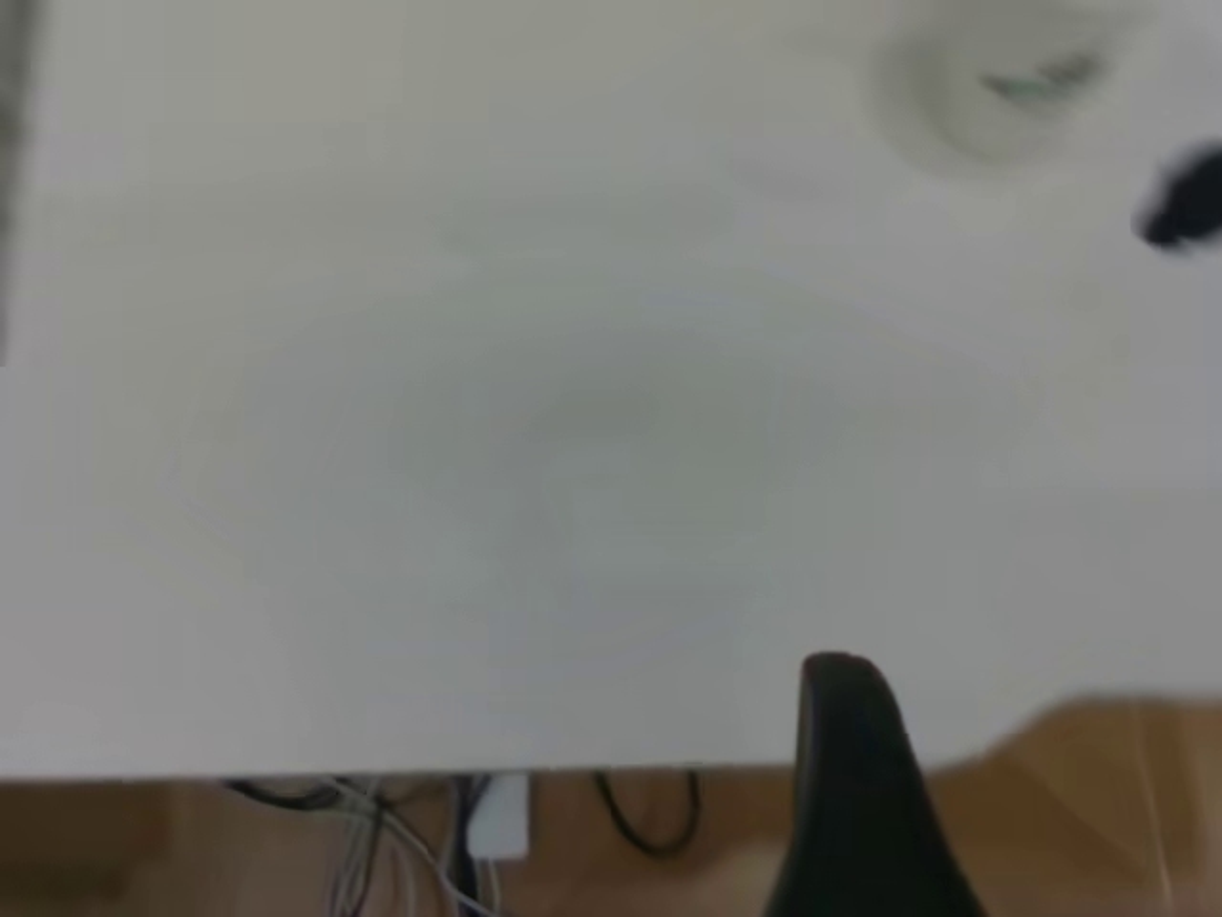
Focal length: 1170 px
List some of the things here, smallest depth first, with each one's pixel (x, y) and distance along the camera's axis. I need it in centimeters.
1. white cup: [1014, 75]; 46.5 cm
2. black cable: [673, 847]; 114.4 cm
3. white power adapter: [499, 822]; 115.3 cm
4. black cable: [468, 789]; 116.6 cm
5. white cable: [352, 875]; 118.8 cm
6. white cable: [396, 824]; 119.0 cm
7. black cable: [428, 789]; 119.1 cm
8. black cable: [319, 797]; 120.9 cm

